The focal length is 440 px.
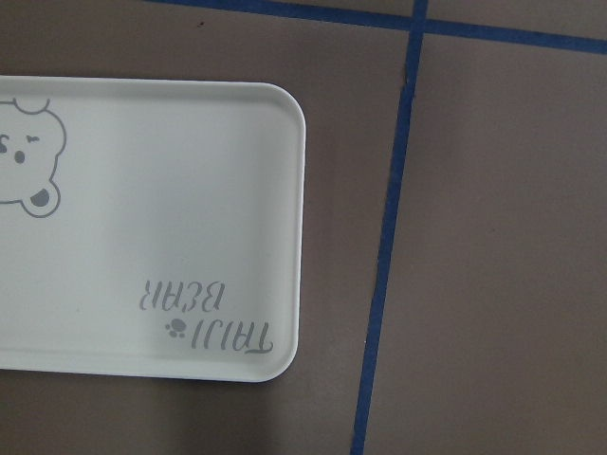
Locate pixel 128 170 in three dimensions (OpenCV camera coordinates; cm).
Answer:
(-13.5, -4.3, 33.6)

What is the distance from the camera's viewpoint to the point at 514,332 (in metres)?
0.343

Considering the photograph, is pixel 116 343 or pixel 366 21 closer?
pixel 366 21

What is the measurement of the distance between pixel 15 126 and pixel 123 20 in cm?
11.6

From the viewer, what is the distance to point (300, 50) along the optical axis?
12.89 inches

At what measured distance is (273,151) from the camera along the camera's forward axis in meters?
0.332

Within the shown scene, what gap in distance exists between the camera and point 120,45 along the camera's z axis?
1.081ft

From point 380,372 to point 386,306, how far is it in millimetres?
53

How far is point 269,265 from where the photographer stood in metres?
0.339

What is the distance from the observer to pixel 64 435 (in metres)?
0.356

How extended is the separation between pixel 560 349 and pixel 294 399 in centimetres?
21.3

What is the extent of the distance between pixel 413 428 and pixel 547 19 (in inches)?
12.97

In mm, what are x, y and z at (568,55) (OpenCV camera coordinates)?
(196, -127, 324)

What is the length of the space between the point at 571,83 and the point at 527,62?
0.037 metres

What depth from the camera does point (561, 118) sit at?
1.076 ft

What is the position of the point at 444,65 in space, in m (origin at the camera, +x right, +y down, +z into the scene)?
(0.104, -0.119, 0.326)

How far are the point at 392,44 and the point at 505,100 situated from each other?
95 millimetres

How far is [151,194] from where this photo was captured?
0.337 metres

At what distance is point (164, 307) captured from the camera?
344mm
